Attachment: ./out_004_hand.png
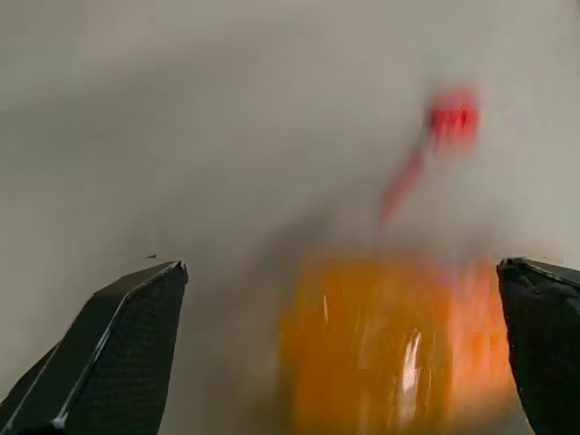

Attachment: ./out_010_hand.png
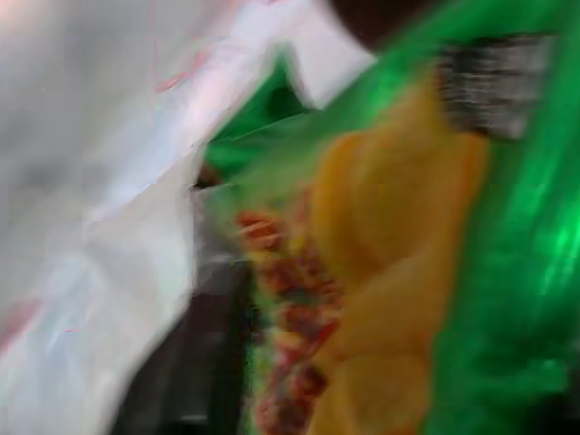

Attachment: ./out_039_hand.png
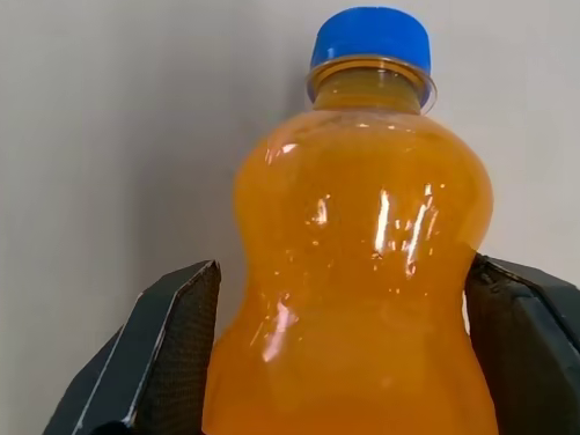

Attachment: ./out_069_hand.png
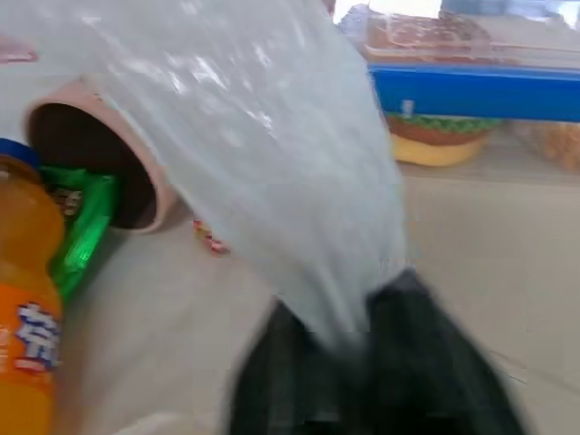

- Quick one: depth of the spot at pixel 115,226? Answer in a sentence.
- From the lens, the spot at pixel 115,226 is about 238mm away.
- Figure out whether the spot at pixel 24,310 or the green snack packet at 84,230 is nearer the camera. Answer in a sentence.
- Between the green snack packet at 84,230 and the spot at pixel 24,310, the one more in the foreground is the spot at pixel 24,310.
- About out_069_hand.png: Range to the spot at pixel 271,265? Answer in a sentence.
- From where the picture was taken, the spot at pixel 271,265 is about 65mm away.
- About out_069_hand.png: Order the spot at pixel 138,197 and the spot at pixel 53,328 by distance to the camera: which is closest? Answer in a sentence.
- Between the spot at pixel 138,197 and the spot at pixel 53,328, the one more in the foreground is the spot at pixel 53,328.
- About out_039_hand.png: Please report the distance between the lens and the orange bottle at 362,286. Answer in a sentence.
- Looking through the camera, the orange bottle at 362,286 is about 80mm away.
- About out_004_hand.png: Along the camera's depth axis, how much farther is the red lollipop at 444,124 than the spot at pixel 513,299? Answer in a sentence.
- Behind the spot at pixel 513,299, at a greater camera distance, sits the red lollipop at 444,124, by 141mm.
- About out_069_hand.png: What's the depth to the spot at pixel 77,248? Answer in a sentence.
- The spot at pixel 77,248 has a depth from the camera of 209mm.
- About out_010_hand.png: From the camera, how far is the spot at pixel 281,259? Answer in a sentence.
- Measured from the camera, the spot at pixel 281,259 is 96mm away.
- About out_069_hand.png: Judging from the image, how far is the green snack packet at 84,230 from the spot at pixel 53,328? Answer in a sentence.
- The vector from the green snack packet at 84,230 to the spot at pixel 53,328 has a length of 62mm.
